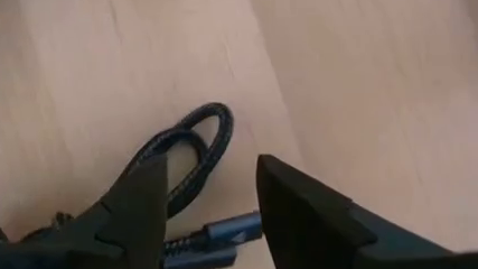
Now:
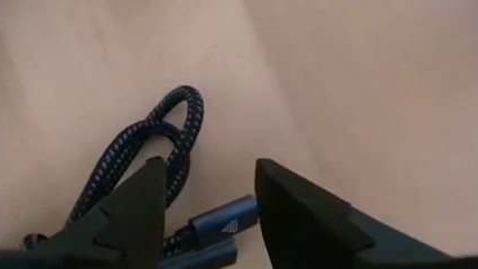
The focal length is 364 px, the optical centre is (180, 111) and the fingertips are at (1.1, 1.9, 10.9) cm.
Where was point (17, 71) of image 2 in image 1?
[36, 45]
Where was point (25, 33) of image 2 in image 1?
[45, 9]
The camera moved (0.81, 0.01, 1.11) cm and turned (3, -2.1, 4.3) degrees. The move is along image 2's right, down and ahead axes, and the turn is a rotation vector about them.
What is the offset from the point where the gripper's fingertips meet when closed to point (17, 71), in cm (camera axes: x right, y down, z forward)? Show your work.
Same point in image 1: (36, 45)
Lens distortion: small
Without the rotation = (36, 45) rotated by (-3, 2.1, -4.3) degrees = (48, 75)
Disparity in x = 48 - 17 = 31 px
Pixels from centre = 48 - 180 = -132 px
Depth = (focal length × move right - pixels from centre × move ahead) / disparity = (364 × 0.81 - (-132) × 1.11) / 31 = (294.84 - (-146.52)) / 31 = 441.36 / 31 = 14.2 cm
Right of the camera = (x - centre x) × depth / focal length = (17 - 180) × 14.2 / 364 = -6.4 cm
Down from the camera = (y - centre y) × depth / focal length = (71 - 111) × 14.2 / 364 = -1.6 cm
Offset = (right, down, depth) - fingertips = (-6.4, -1.6, 14.2) - (1.1, 1.9, 10.9) = (-7.5, -3.5, 3.3) cm
If I closed now, would that point be between the fingertips? no
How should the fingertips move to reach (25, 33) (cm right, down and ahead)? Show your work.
Same point in image 1: (45, 9)
Lens distortion: small
Without the rotation = (45, 9) rotated by (-3, 2.1, -4.3) degrees = (55, 40)
Disparity in x = 55 - 25 = 30 px
Pixels from centre = 55 - 180 = -125 px
Depth = (focal length × move right - pixels from centre × move ahead) / disparity = (364 × 0.81 - (-125) × 1.11) / 30 = (294.84 - (-138.75)) / 30 = 433.59 / 30 = 14.5 cm
Right of the camera = (x - centre x) × depth / focal length = (25 - 180) × 14.5 / 364 = -6.2 cm
Down from the camera = (y - centre y) × depth / focal length = (33 - 111) × 14.5 / 364 = -3.1 cm
Offset = (right, down, depth) - fingertips = (-6.2, -3.1, 14.5) - (1.1, 1.9, 10.9) = (-7.3, -5.0, 3.6) cm
If I closed now, would that point be between the fingertips? no
